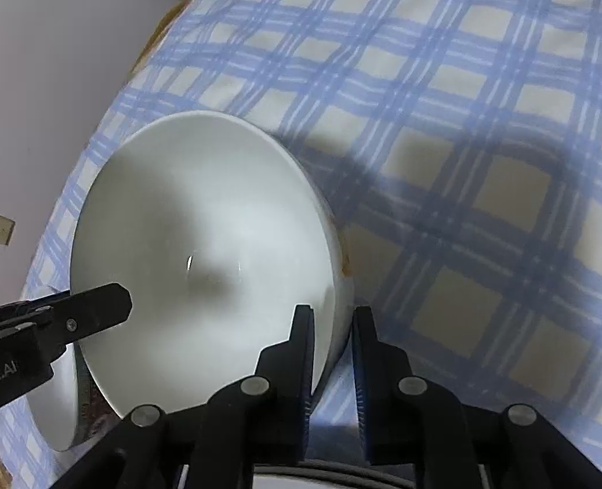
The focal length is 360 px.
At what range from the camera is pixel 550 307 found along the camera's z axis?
0.396 ft

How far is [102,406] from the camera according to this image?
0.181 metres

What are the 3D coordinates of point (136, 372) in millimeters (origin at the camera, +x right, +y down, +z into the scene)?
(-82, 63, 155)

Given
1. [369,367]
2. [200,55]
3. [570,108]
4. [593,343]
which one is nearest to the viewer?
[369,367]

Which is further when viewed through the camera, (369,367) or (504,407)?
(504,407)

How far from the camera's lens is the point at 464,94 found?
16.0 centimetres

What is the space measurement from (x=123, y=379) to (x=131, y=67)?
1101mm

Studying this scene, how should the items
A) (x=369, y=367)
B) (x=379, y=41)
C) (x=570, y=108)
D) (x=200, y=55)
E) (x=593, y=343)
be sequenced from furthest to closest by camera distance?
(x=200, y=55) > (x=379, y=41) > (x=570, y=108) > (x=593, y=343) > (x=369, y=367)

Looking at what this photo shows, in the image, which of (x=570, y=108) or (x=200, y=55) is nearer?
(x=570, y=108)

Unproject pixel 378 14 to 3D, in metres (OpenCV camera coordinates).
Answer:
(0.049, -0.152, 0.198)

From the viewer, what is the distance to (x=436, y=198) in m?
0.153

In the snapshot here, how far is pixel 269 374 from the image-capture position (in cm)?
8.7

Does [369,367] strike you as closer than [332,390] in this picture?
Yes

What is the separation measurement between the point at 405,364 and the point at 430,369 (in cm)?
5.8

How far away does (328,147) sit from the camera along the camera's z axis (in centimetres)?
18.6

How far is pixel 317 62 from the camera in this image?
0.206m

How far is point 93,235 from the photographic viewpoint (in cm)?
15.7

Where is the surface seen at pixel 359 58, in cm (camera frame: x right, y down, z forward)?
(3.4, -11.3, 19.5)

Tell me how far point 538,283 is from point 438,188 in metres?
0.063

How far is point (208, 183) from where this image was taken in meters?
0.155

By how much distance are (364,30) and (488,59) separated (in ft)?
0.274

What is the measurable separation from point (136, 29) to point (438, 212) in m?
1.123

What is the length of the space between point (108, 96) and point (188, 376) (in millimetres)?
1079
